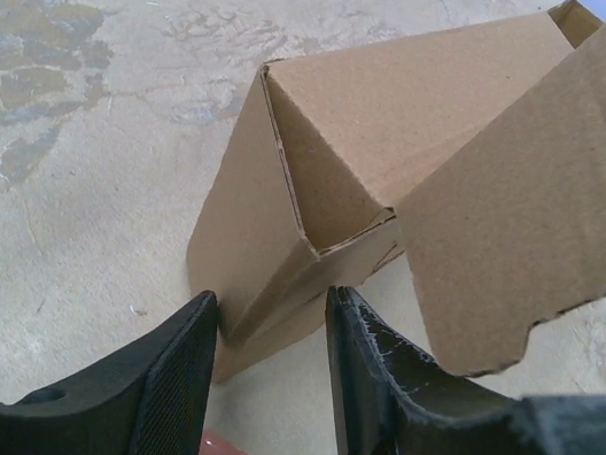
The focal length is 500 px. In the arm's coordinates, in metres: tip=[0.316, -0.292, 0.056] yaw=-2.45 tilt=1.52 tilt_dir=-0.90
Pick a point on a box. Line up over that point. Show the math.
Box: at (569, 178)
Spot straight below the gripper: (279, 294)
Error right in the image ≈ 0.015 m
Error up in the image ≈ -0.027 m, after correcting for the viewing angle (in raw pixels, the point is above the landing spot)
Image right, in the arm's axes = (cos(yaw), sin(yaw)) = (cos(-2.45), sin(-2.45)) = (-0.770, -0.638)
Image up, in the arm's axes = (-sin(yaw), cos(yaw)) = (0.638, -0.770)
Move = error right · image right + error up · image up = 0.015 · (-0.770, -0.638) + (-0.027) · (0.638, -0.770) = (-0.029, 0.011) m
Target = tip + move = (0.316, -0.292) + (-0.029, 0.011) = (0.287, -0.281) m
Distance to move = √((-0.029)² + 0.011²) = 0.031 m
Lined up to begin with (within 0.02 m)? 0.031 ≥ 0.02, so no
